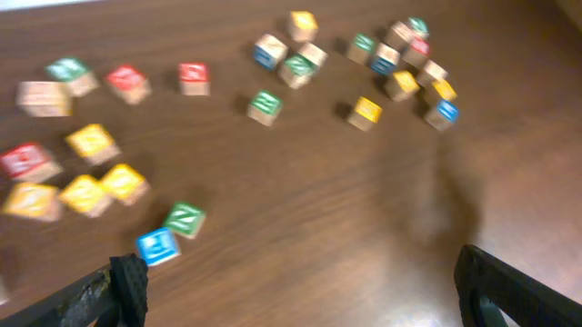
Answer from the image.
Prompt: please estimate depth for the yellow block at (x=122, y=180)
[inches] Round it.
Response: 12 in or so.

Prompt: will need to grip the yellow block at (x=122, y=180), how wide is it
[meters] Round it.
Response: 0.03 m

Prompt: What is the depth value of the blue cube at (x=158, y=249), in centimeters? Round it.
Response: It's roughly 30 cm from the lens.

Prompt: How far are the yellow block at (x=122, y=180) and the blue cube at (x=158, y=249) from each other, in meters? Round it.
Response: 0.09 m or so.

